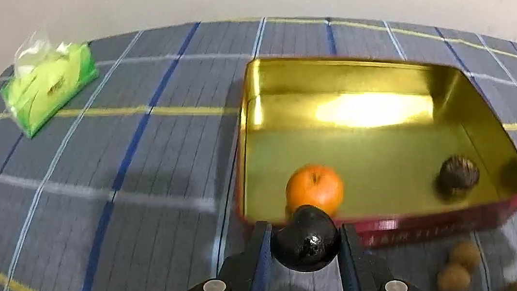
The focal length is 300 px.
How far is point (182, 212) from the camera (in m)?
0.222
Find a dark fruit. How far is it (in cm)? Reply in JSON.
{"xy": [308, 241], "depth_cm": 10.8}
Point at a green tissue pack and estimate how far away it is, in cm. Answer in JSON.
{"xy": [53, 69], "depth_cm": 26.4}
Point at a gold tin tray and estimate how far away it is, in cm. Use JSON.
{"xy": [384, 124], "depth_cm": 30.0}
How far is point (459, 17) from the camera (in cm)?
59.2
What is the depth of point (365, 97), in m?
0.322
